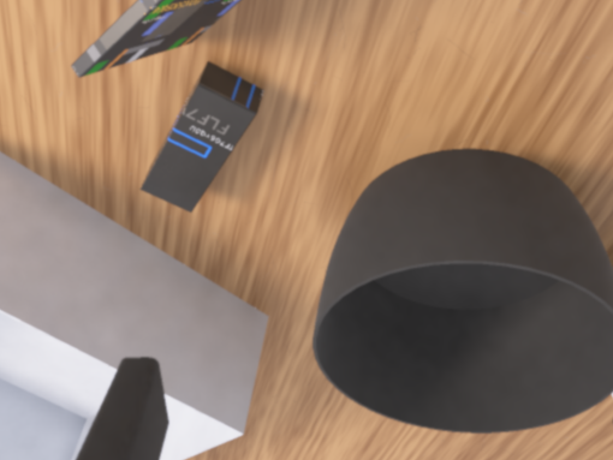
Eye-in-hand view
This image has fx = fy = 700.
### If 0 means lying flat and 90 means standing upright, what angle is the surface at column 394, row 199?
82°.

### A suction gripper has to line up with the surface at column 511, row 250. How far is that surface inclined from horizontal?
90°.

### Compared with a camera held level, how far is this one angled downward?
41°.

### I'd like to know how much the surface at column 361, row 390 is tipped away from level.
90°.

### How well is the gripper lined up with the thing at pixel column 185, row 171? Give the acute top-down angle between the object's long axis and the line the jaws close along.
59°.

